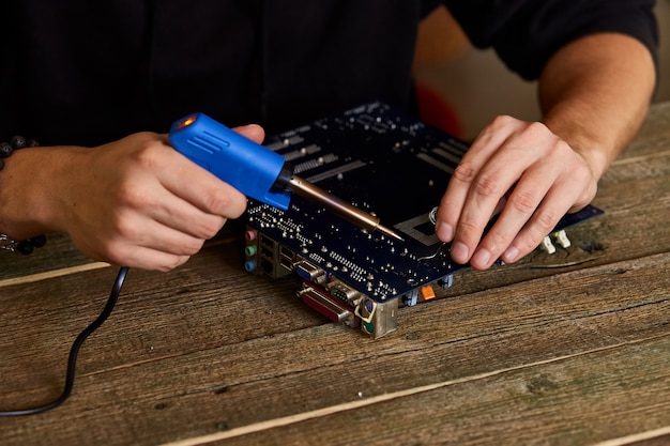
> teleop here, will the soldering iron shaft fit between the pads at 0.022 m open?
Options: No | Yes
Yes
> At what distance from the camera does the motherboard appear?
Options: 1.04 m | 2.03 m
1.04 m
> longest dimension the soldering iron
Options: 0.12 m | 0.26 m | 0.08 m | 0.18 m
0.18 m
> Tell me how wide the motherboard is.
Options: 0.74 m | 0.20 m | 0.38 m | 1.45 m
0.20 m
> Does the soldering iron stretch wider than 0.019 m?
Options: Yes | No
Yes
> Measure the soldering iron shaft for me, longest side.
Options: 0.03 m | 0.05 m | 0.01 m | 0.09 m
0.09 m
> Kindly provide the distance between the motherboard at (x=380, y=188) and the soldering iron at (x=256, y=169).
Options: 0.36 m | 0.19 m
0.19 m
